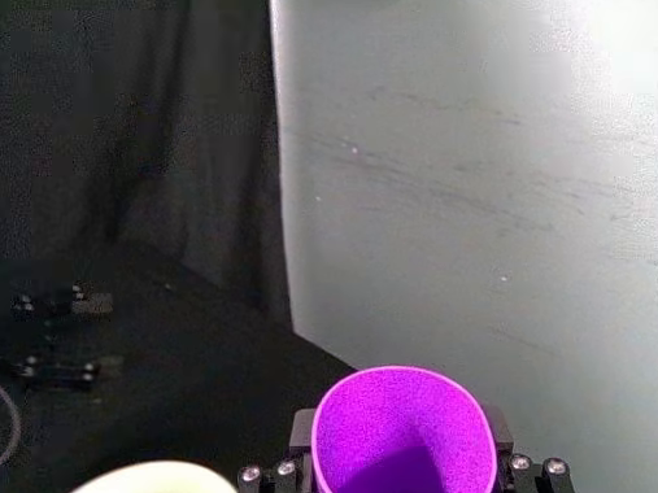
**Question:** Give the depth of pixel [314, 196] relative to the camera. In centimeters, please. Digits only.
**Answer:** 101.7

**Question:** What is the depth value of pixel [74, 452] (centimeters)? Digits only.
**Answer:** 49.7

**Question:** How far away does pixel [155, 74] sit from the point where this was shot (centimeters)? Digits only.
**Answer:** 88.2

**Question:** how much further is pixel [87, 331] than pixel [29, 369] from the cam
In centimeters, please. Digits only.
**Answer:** 25.0

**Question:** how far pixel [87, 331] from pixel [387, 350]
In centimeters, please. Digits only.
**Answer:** 53.8

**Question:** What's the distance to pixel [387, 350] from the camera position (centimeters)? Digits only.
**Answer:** 99.3

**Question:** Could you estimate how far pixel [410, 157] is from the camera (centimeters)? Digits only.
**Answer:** 83.2

